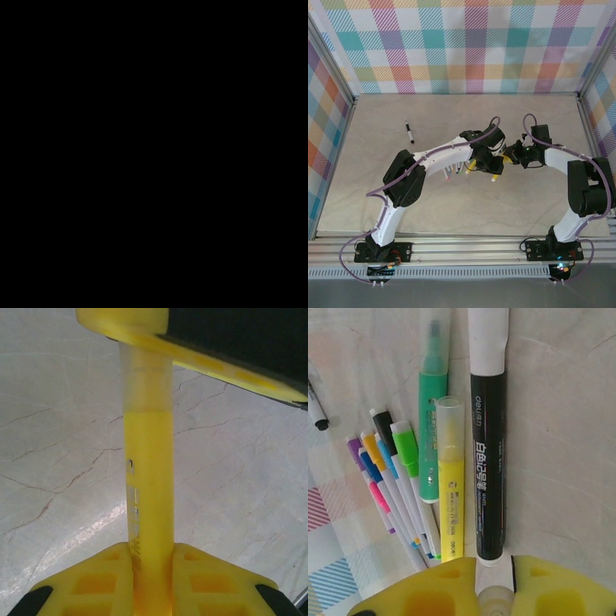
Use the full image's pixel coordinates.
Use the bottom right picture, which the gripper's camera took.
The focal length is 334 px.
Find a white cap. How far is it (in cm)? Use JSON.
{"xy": [490, 328], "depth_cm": 13.6}
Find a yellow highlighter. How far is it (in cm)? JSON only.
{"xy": [452, 489], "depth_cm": 20.0}
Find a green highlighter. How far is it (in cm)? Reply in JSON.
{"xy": [431, 405], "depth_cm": 18.5}
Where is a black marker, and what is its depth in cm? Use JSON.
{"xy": [490, 464], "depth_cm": 15.8}
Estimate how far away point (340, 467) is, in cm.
46.8
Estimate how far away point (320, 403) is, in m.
0.44
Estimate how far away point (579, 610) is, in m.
0.06
